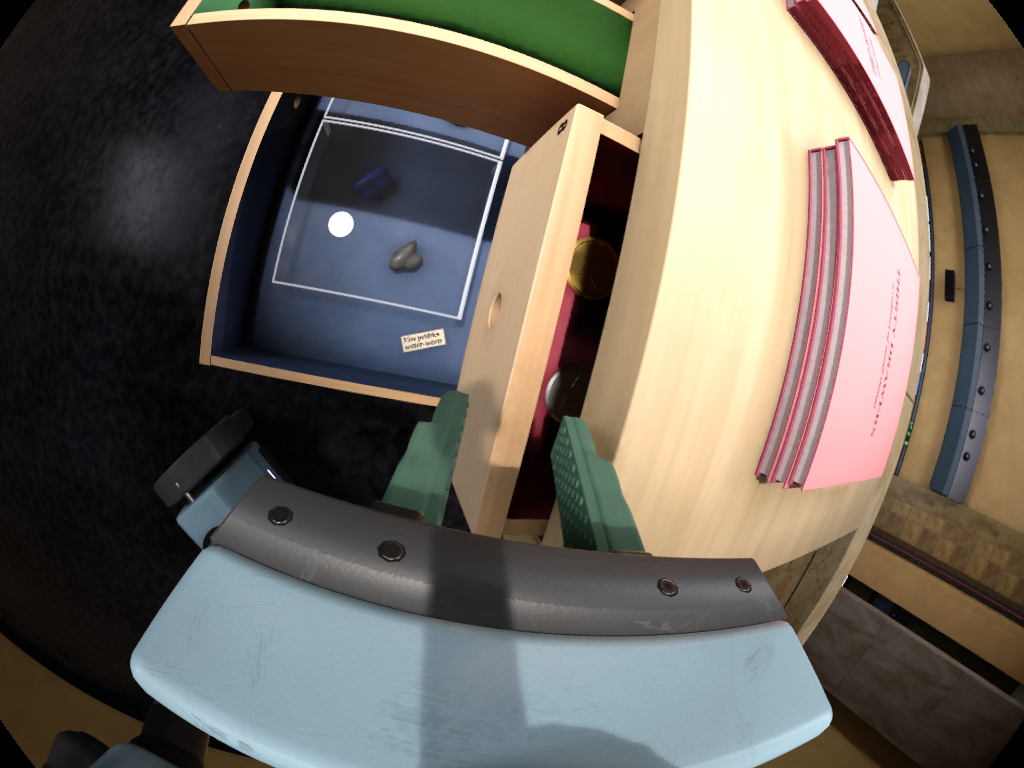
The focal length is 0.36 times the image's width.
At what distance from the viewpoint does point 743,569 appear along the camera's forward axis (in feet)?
0.211

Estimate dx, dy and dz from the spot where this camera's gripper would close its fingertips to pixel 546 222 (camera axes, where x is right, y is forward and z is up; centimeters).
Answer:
(1.6, 1.0, 9.3)

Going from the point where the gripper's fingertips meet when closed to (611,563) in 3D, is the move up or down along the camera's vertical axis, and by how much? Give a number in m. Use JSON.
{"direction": "down", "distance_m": 0.017}

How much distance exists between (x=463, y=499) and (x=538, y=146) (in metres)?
0.221

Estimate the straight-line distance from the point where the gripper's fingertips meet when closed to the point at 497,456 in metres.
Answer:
0.032

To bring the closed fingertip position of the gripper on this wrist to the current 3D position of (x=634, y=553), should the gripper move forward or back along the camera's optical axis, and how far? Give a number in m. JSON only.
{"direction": "back", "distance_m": 0.071}

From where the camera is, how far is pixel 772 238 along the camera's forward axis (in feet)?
0.519

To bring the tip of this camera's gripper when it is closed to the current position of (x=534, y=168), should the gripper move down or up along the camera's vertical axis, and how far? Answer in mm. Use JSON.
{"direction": "up", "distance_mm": 146}

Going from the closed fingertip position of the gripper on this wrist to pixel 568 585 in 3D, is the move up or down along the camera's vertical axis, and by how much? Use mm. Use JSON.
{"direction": "down", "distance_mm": 17}

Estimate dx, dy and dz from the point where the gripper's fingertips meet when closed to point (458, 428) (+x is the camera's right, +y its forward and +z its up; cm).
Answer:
(-1.7, -3.2, 0.2)

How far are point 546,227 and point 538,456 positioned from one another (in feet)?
0.624

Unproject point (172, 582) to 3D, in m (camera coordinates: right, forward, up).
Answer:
(-1.373, 0.879, -0.803)

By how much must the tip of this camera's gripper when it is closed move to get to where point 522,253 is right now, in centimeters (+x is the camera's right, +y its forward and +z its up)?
(0.6, 3.5, 8.6)

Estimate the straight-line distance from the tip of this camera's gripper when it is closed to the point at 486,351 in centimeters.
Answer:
7.5

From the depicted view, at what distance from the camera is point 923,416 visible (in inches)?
91.98

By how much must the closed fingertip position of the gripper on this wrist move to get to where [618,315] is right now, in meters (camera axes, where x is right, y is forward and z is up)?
(0.050, 0.014, 0.049)

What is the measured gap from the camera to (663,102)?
0.144 m

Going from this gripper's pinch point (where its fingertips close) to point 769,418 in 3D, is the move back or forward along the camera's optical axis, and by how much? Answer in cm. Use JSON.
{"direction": "forward", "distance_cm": 3.4}

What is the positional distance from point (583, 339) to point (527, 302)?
0.428 feet

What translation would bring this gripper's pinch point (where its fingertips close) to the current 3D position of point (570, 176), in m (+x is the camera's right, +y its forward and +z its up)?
(0.028, 0.006, 0.117)
